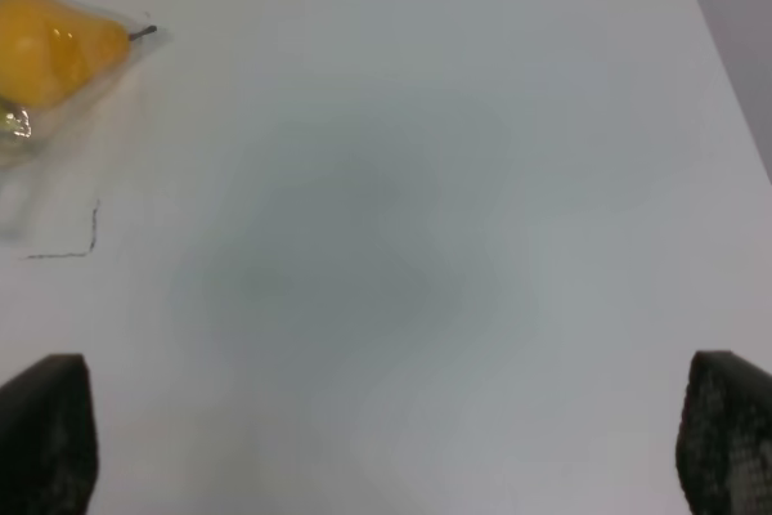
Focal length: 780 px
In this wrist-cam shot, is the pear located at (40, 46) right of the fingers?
No.
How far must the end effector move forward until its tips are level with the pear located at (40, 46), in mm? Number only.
391
